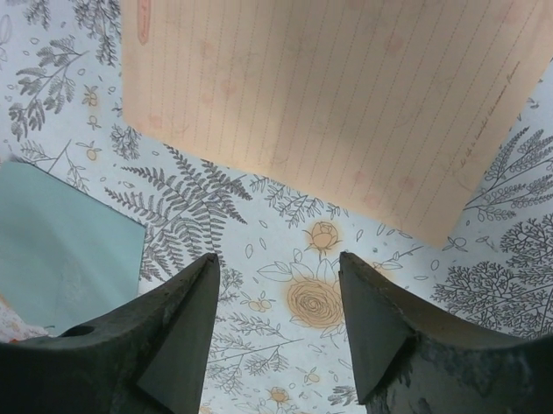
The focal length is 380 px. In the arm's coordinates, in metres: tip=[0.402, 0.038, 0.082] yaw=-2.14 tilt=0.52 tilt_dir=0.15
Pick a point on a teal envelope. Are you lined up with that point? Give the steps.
Teal envelope: at (53, 247)
Going straight down, the gripper lands at: (328, 185)
Gap right in the image ~ -0.247 m
Gap up in the image ~ -0.098 m
Image right, in the arm's axes = (cos(yaw), sin(yaw)) = (cos(-2.14), sin(-2.14)) = (-0.539, -0.842)
Image up, in the arm's axes = (-sin(yaw), cos(yaw)) = (0.842, -0.539)
Move = gap right * image right + gap up * image up = -0.247 * (-0.539, -0.842) + (-0.098) * (0.842, -0.539) = (0.051, 0.261) m
Target = tip + move = (0.402, 0.038) + (0.051, 0.261) = (0.453, 0.299) m
Distance to move = sqrt(0.051**2 + 0.261**2) = 0.266 m
Lined up (within 0.02 m)? 0.266 >= 0.02, so no
